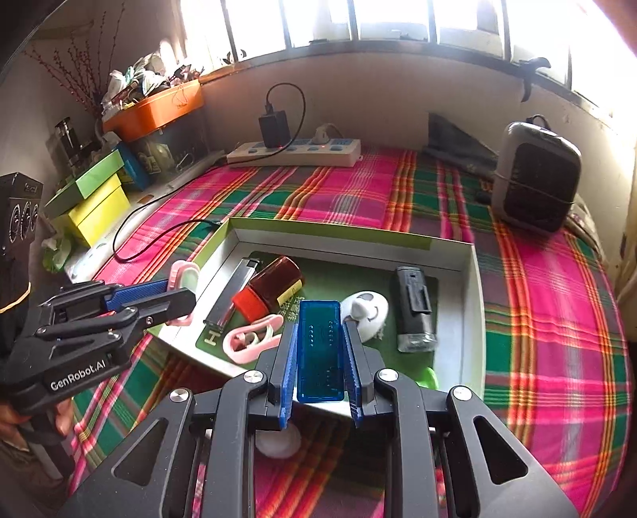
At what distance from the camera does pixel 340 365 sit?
0.365ft

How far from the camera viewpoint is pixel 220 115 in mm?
487

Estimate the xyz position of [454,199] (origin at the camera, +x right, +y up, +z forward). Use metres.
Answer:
(0.186, 0.093, 0.286)

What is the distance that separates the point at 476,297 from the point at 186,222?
33.7 centimetres

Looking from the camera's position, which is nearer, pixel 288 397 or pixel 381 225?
pixel 288 397

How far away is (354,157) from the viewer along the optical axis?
0.371 meters

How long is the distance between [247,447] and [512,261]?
28.0 cm

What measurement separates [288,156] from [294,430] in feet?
1.301

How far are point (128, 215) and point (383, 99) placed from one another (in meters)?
0.540

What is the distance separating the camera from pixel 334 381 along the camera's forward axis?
0.109 metres

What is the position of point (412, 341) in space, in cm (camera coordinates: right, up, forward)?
(6.2, -4.8, 14.7)

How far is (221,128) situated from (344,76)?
33.4cm

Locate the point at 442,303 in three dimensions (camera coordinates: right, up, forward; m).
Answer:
(0.103, -0.029, 0.182)

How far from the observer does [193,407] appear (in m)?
0.064

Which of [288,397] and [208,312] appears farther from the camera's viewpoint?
[208,312]

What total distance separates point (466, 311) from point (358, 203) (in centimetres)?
17.8

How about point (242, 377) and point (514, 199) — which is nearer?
point (242, 377)

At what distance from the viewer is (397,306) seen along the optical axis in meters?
0.176

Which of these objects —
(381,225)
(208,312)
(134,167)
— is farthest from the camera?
(134,167)

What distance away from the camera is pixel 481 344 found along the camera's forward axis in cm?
12.2

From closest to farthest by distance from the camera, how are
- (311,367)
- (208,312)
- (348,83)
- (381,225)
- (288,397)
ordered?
(288,397), (311,367), (208,312), (381,225), (348,83)

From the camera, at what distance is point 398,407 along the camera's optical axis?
0.063 meters

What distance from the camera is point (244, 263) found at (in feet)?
0.750
